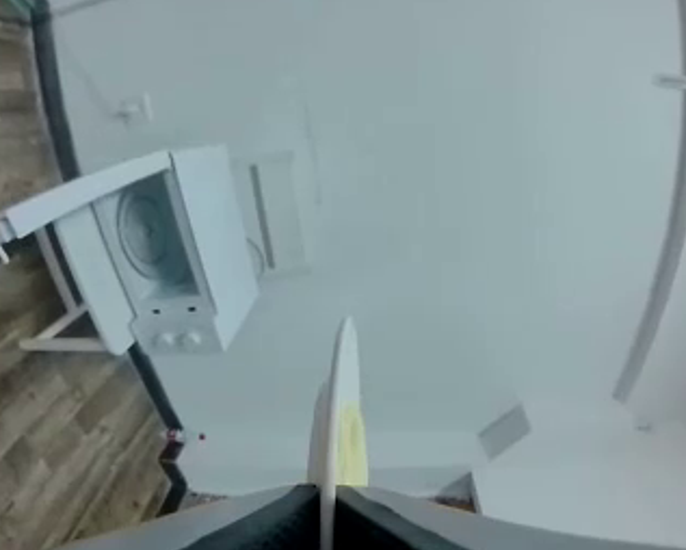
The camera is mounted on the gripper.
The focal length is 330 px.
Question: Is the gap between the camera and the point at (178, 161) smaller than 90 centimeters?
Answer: yes

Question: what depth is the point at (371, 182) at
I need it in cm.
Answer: roughly 92 centimeters

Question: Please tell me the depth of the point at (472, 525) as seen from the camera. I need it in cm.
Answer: roughly 7 centimeters

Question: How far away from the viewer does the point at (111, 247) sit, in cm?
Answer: roughly 64 centimeters

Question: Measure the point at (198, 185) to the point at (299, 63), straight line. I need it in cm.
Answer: roughly 45 centimeters

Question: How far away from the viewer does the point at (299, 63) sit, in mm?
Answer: roughly 811 millimeters

